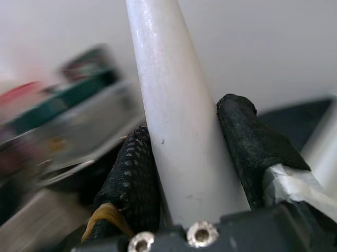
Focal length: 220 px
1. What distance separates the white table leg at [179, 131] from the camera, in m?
Looking through the camera, the white table leg at [179, 131] is about 0.080 m away.
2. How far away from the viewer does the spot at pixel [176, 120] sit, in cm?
The depth of the spot at pixel [176, 120] is 8.1 cm.
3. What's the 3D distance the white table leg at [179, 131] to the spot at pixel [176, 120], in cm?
The vector from the white table leg at [179, 131] to the spot at pixel [176, 120] has a length of 0.4 cm.
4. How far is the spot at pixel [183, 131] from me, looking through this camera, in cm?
The spot at pixel [183, 131] lies at roughly 8.0 cm from the camera.
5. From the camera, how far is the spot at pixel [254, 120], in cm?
The distance from the camera to the spot at pixel [254, 120] is 7.0 cm.
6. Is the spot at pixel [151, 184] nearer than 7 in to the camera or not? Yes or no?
yes
